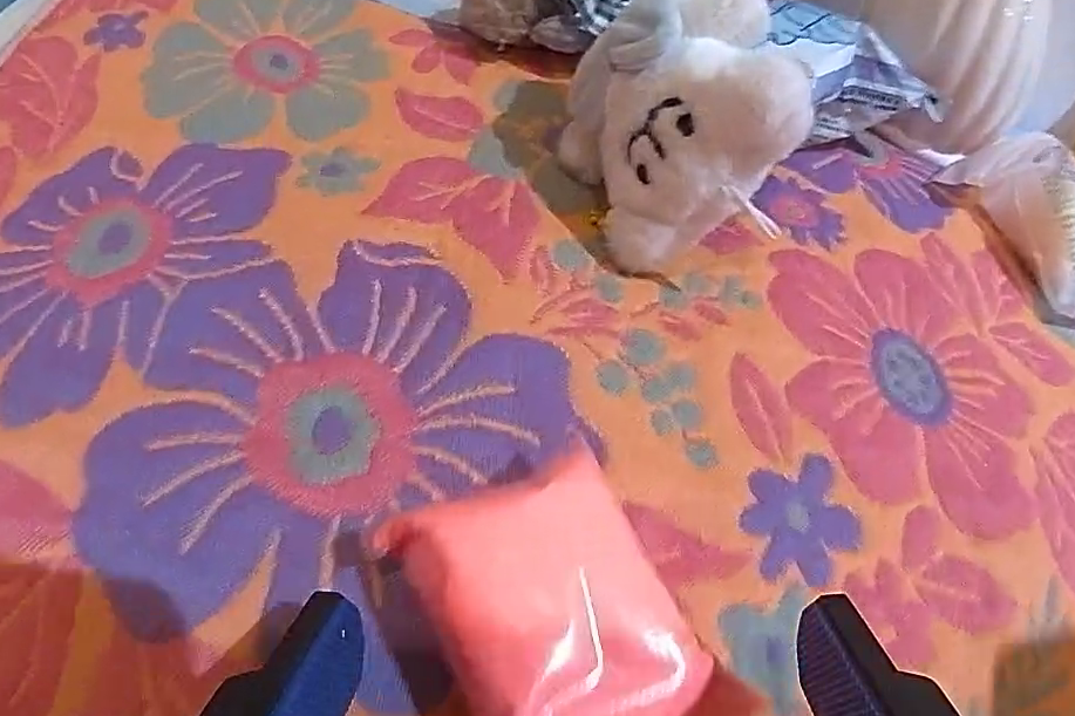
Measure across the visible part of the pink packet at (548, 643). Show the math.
True span ≈ 3.9 cm
Edges: (455, 679), (673, 597)
Span in pixels = √((673 - 455)² + (679 - 597)²) = 233 px
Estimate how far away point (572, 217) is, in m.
0.208
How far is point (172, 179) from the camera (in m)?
0.186
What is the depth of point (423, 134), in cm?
22.0
